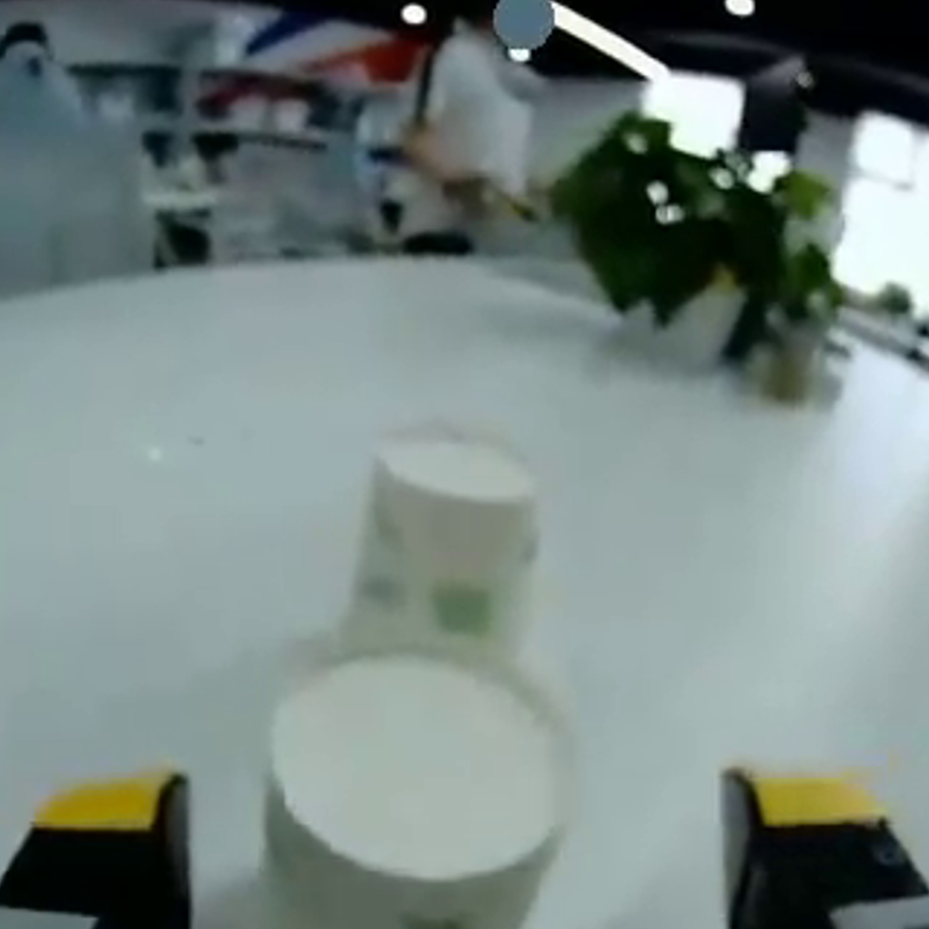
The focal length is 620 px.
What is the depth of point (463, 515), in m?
0.174
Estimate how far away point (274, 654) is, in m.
0.222
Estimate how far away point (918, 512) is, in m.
0.439
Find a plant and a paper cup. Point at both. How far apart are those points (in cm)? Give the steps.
Plant: at (672, 222), depth ≈ 57.5 cm
Paper cup: at (451, 526), depth ≈ 17.4 cm
Gap in the image plane ≈ 39.9 cm
Depth gap = 57.5 - 17.4 = 40.1 cm
Distance = √(gap in the image plane² + depth gap²) = √(39.9² + 40.1²) = 56.6 cm
